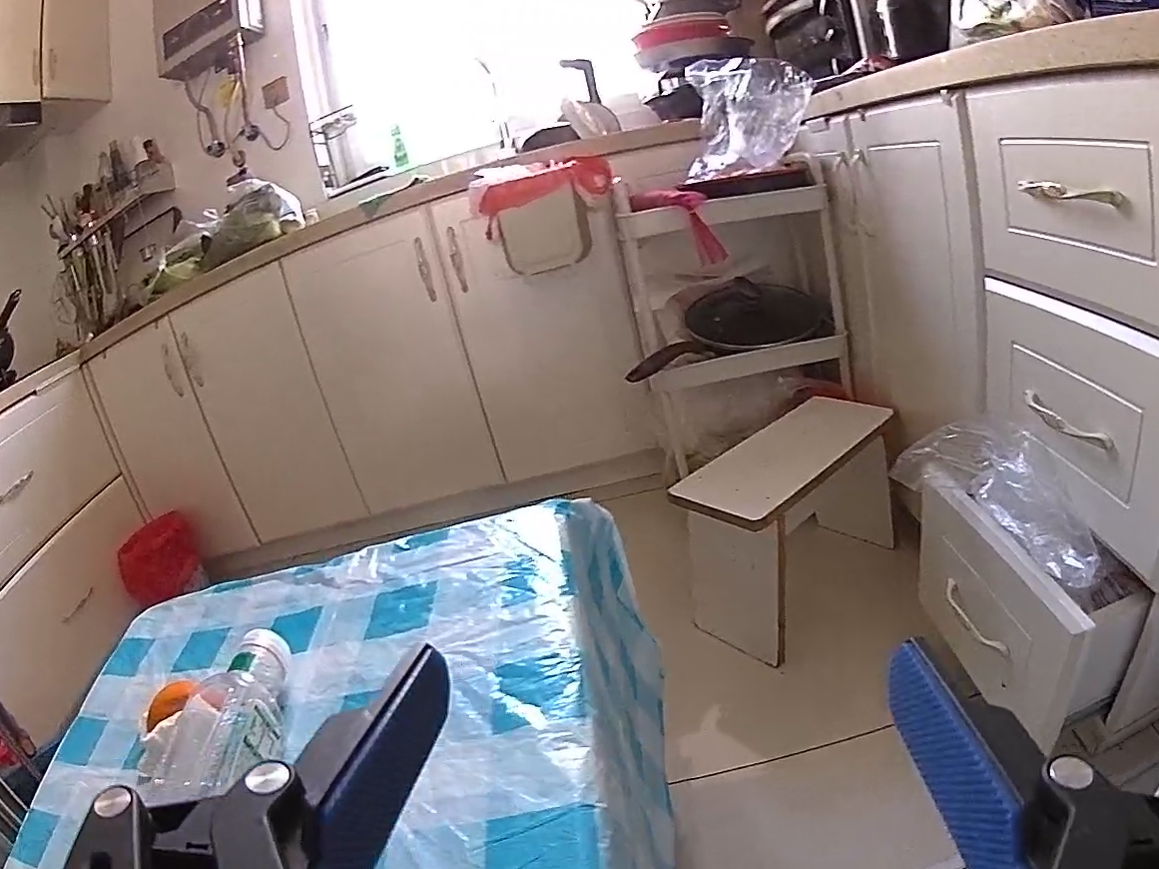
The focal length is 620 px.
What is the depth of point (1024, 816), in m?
0.063
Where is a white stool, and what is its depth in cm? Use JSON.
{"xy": [785, 508], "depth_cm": 78.5}
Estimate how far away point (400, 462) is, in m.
1.349
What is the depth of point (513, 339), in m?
1.250
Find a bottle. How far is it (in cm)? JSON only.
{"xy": [236, 718], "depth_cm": 27.1}
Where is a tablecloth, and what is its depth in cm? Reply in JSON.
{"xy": [520, 818], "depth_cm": 25.5}
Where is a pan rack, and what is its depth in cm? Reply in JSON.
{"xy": [778, 360], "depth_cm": 108.5}
